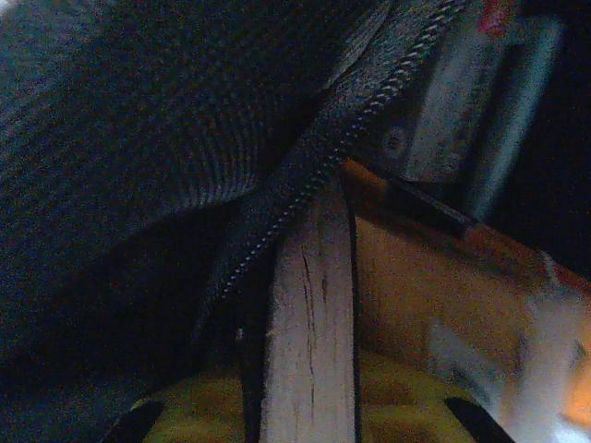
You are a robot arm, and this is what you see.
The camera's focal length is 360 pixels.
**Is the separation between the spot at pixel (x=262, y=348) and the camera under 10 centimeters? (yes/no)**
Yes.

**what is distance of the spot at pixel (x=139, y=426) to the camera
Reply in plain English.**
I'd estimate 5.6 centimeters.

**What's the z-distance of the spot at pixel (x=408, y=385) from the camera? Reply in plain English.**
The camera is 6.8 centimeters from the spot at pixel (x=408, y=385).

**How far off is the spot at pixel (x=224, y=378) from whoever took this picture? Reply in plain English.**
Its depth is about 7.1 centimeters.

